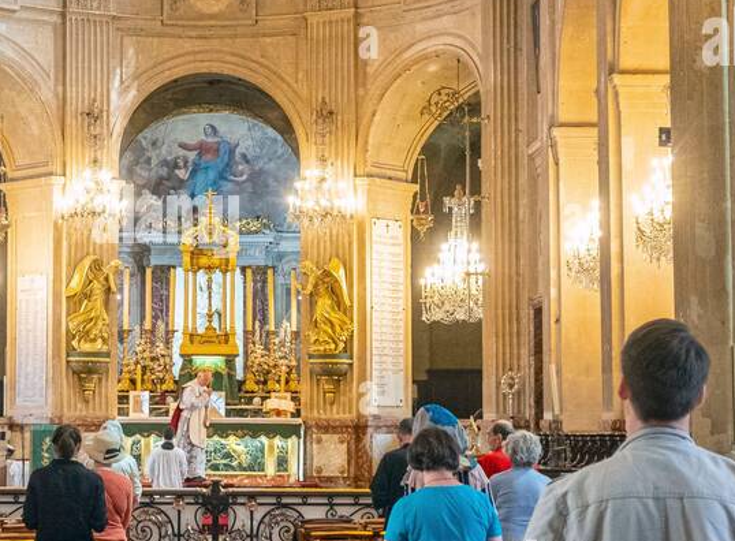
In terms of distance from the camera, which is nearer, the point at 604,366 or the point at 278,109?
the point at 604,366

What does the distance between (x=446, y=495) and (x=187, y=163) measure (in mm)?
32010

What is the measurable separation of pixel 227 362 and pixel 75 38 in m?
6.64

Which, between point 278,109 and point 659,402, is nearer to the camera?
point 659,402

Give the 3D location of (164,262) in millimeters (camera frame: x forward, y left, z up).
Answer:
(39588, 4533, 170)

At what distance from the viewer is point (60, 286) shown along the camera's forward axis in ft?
102

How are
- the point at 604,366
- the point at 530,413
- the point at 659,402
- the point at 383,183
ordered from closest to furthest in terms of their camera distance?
the point at 659,402, the point at 604,366, the point at 530,413, the point at 383,183

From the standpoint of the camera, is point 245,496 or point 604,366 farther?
point 604,366

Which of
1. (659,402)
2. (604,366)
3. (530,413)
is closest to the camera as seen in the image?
(659,402)

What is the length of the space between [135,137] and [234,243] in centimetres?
411

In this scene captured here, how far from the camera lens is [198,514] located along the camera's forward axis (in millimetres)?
18135

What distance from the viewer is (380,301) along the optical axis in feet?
105

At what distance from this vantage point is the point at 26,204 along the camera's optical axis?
31.6 metres

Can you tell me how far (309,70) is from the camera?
3228 cm

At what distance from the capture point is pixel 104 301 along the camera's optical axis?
30.8 m

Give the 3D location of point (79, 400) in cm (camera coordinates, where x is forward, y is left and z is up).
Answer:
(3117, 508, -232)

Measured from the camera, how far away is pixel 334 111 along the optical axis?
105 ft

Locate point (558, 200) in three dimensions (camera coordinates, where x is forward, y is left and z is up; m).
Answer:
(25.35, -2.64, 0.98)

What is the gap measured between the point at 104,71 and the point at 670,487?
28441 mm

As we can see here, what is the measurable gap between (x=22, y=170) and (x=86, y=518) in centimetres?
2164

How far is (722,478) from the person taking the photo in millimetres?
3982

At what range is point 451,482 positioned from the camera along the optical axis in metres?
7.50

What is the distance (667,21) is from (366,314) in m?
12.0
